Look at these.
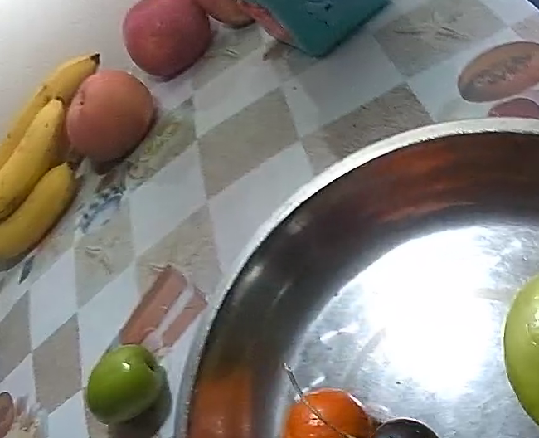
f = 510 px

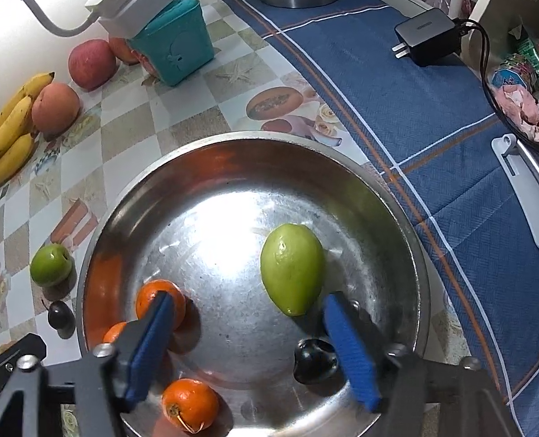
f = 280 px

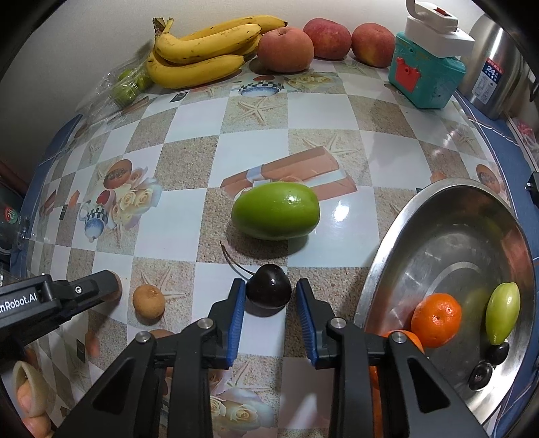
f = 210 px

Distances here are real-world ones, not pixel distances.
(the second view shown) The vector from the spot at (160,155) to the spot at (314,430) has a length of 25.1 cm.
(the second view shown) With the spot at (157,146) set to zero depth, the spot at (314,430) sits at -10.5 cm.
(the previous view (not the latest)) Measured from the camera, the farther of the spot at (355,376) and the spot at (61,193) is the spot at (61,193).
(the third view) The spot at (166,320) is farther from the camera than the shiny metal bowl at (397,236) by 3.3 cm.
